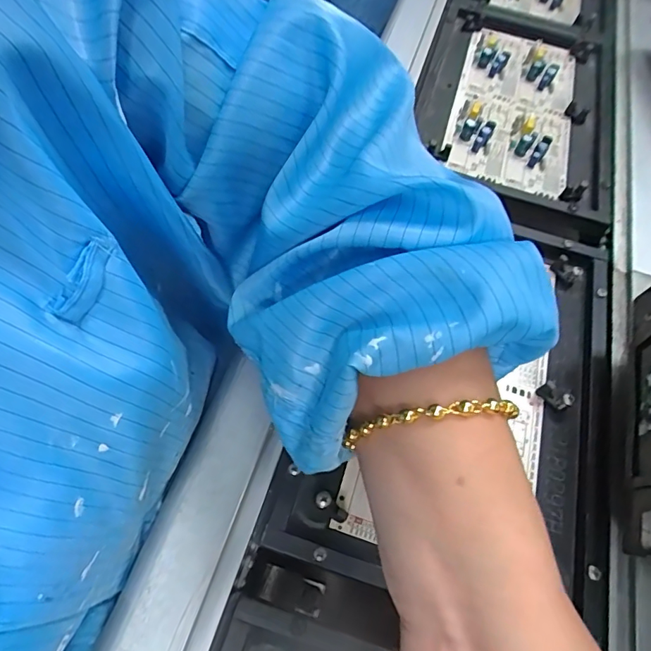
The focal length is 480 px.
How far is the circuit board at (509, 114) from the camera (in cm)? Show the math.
Endpoints: (536, 40), (499, 184)
True size ≈ 14.2 cm
Size in pixels = √((536 - 499)² + (184 - 40)²) = 149 px
Distance = focal length · true size / size in pixels = 480 · 14.2 / 149 = 45.7 cm
